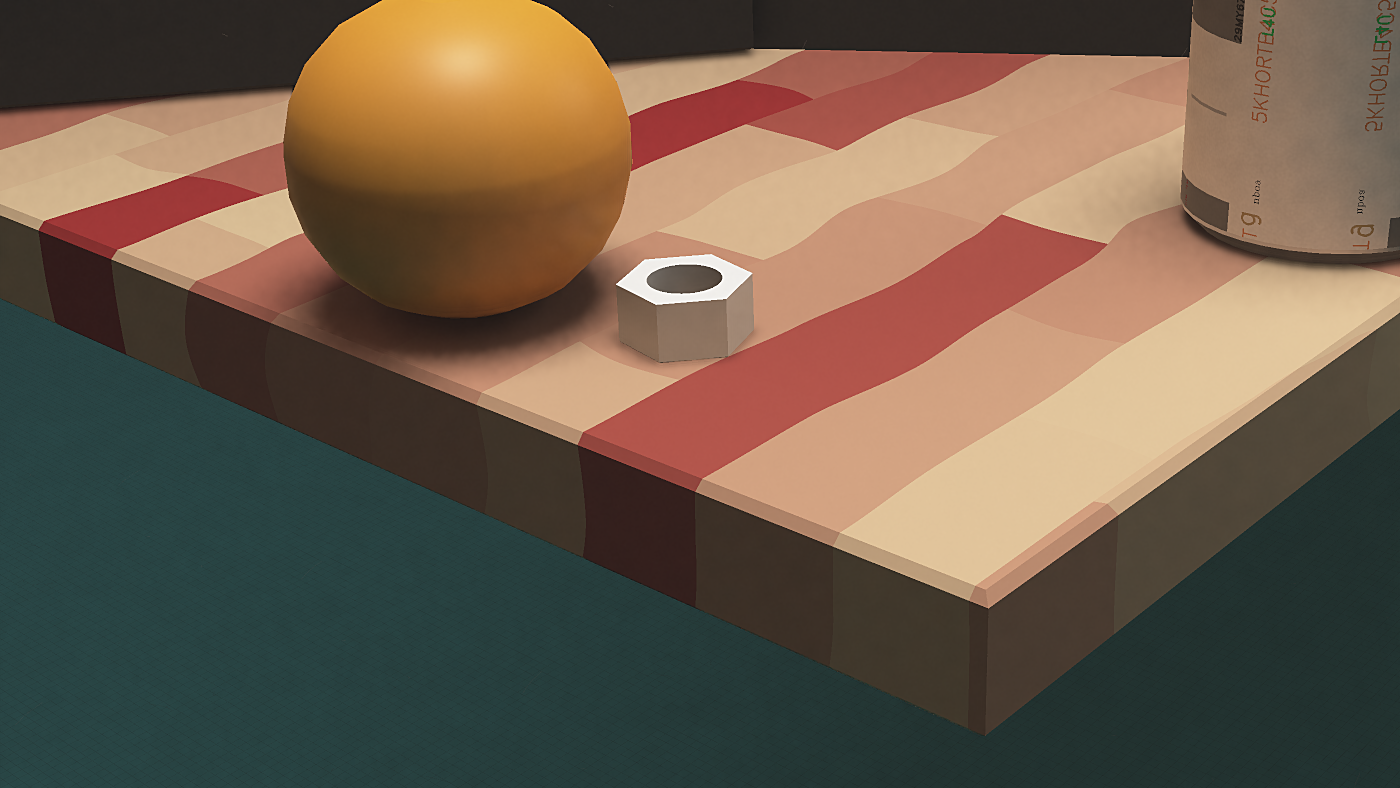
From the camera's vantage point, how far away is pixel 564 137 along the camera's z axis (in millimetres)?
428

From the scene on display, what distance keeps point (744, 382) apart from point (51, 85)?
288mm

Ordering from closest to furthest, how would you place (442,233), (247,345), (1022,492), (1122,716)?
(1022,492), (442,233), (247,345), (1122,716)

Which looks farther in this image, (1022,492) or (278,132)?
(278,132)

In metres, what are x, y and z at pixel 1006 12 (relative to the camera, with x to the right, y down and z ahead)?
(0.093, -0.116, 0.624)

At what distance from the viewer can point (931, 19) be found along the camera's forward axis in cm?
62.9

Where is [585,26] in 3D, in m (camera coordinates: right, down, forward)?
(-0.035, -0.112, 0.626)

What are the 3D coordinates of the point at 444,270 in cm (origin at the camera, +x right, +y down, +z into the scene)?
(-5.3, -2.6, 43.0)

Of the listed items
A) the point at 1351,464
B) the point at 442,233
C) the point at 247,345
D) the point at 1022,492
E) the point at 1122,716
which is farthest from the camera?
the point at 1351,464

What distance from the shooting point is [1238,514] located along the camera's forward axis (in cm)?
41.4

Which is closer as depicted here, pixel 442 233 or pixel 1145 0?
pixel 442 233

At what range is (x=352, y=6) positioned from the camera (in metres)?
0.613

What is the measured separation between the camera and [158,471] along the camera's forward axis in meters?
2.110

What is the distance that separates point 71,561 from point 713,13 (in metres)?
1.476

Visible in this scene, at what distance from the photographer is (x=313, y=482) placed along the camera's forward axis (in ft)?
6.807

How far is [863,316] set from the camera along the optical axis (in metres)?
0.454

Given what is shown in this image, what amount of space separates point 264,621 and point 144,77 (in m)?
1.280

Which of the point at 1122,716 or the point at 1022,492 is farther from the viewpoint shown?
the point at 1122,716

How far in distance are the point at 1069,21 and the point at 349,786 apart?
3.752 feet

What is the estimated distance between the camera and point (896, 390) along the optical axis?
419 mm

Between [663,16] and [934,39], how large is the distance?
0.084 metres

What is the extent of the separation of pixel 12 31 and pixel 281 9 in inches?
3.08

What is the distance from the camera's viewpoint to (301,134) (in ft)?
1.420
